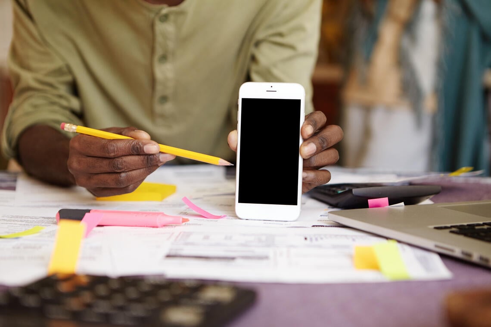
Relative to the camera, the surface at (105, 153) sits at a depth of 0.74 m.
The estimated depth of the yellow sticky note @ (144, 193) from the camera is 0.82 m.
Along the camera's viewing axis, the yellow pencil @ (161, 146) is 0.73 m out.
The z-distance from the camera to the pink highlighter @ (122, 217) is 0.68 m.
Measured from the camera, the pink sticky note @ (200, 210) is 0.73 m away.
